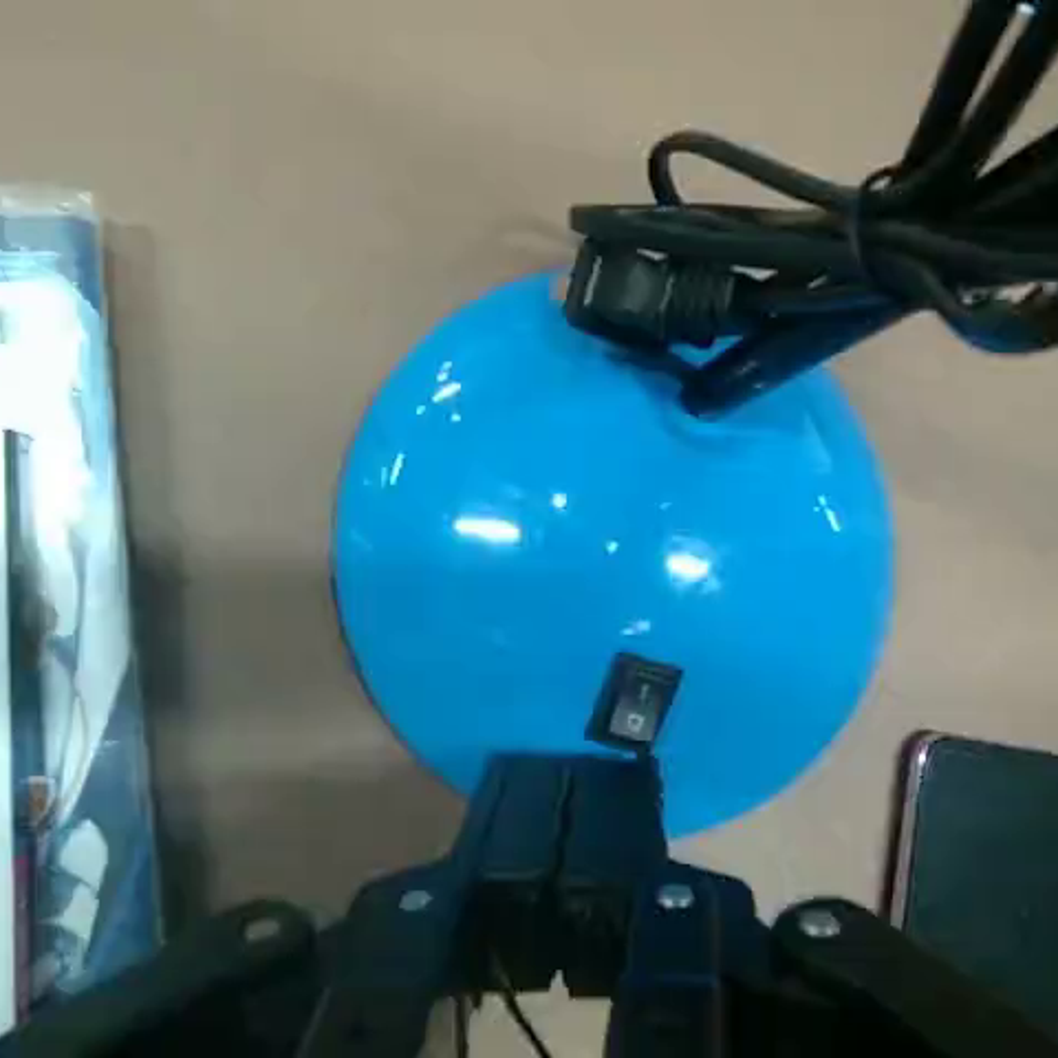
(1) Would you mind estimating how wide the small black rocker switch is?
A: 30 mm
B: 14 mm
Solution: B
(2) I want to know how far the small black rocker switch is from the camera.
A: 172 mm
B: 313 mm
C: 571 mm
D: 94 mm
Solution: A
